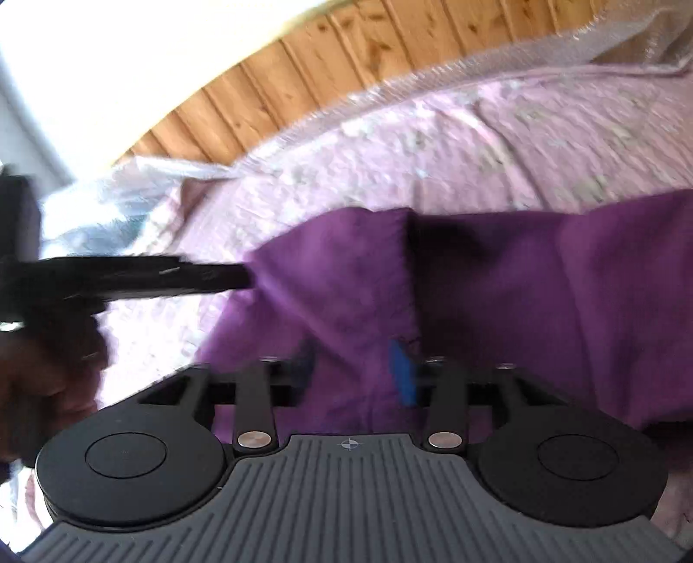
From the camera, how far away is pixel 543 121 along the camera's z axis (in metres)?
0.311

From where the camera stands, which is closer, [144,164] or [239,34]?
[239,34]

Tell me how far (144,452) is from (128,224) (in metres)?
0.749

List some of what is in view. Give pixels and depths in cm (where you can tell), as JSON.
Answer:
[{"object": "wooden plank wall", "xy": [303, 74], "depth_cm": 46.1}, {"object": "garment", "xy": [542, 295]}]

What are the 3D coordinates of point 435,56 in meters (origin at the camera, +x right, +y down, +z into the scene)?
(0.132, -0.370, 0.427)

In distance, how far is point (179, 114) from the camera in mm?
499

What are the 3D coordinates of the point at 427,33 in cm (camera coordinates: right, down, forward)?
(11.6, -40.1, 39.8)

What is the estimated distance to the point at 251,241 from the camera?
0.393 m

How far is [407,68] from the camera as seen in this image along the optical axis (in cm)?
44.7

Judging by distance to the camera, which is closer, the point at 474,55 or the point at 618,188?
the point at 618,188

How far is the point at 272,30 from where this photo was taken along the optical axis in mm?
401

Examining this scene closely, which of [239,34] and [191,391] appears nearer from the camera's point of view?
[191,391]

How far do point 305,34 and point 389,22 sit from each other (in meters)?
0.137

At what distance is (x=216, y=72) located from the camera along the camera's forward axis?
44.9 centimetres

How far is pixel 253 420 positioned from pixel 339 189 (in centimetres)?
35.1

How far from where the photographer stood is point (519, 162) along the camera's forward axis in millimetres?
280

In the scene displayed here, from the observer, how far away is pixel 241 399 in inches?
2.85

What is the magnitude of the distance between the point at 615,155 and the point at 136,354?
610 mm
